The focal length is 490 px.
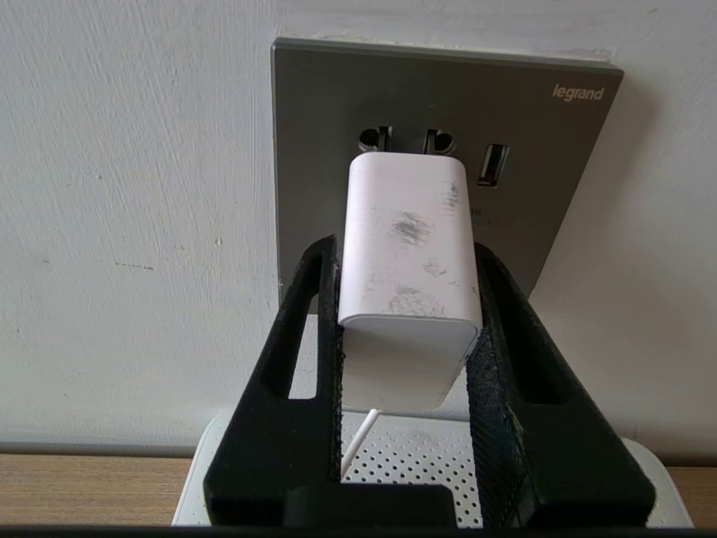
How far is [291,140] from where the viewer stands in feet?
0.434

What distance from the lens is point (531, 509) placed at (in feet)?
0.218

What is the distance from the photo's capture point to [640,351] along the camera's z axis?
0.662 feet

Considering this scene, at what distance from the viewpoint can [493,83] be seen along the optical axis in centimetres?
12.2

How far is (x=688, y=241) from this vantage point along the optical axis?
165mm

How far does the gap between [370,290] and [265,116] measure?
6.5 cm

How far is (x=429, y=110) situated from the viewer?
0.416 feet

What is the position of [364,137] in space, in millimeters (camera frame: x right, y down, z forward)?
(2, -36, 132)

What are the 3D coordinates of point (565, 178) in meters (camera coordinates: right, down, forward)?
(0.060, -0.026, 0.141)

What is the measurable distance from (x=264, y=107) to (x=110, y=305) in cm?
10.1

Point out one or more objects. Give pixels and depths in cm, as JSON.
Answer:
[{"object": "adapter", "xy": [408, 246], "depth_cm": 10.8}, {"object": "wall socket", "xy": [445, 113], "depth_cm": 12.7}]

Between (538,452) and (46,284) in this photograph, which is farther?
(46,284)

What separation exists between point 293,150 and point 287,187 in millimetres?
12

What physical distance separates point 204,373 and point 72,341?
5.4 cm

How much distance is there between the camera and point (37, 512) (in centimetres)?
21.8

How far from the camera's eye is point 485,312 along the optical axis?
103 millimetres

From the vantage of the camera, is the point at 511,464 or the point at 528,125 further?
the point at 528,125

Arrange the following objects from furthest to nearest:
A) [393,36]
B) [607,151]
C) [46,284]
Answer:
[46,284] > [607,151] > [393,36]
